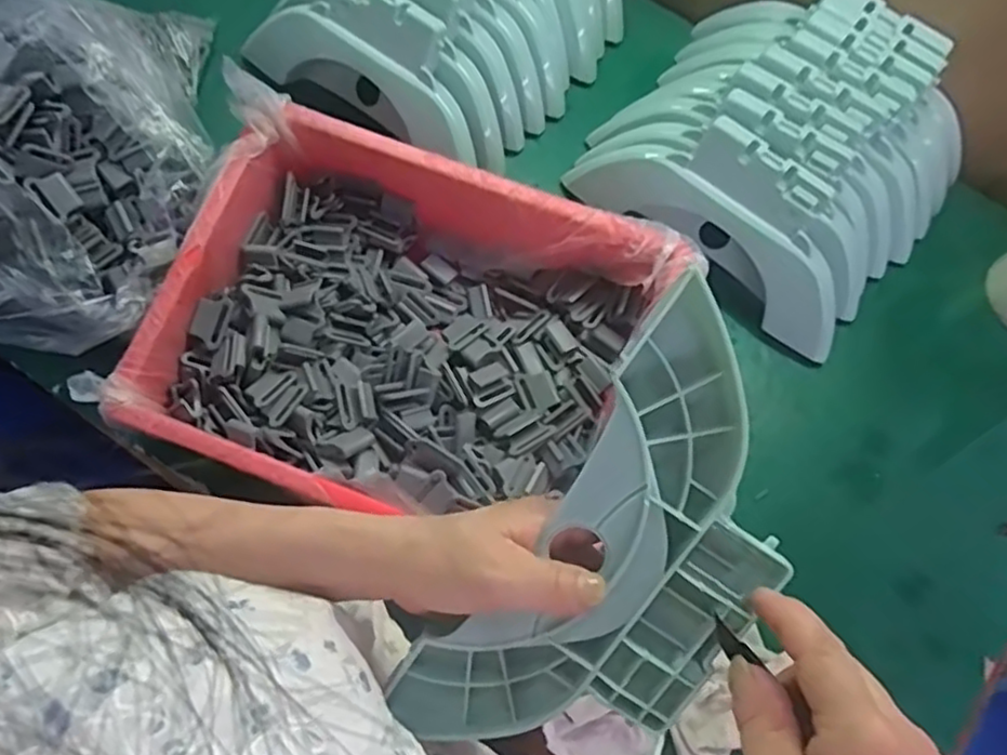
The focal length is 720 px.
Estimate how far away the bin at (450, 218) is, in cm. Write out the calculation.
Edge pixels: (225, 153), (656, 302)
Real span ≈ 34.0 cm
Span in pixels = √((656 − 225)² + (302 − 153)²) = 456 px
Depth = focal length × real span ÷ span in pixels = 720 × 34.0 ÷ 456 = 53.7 cm
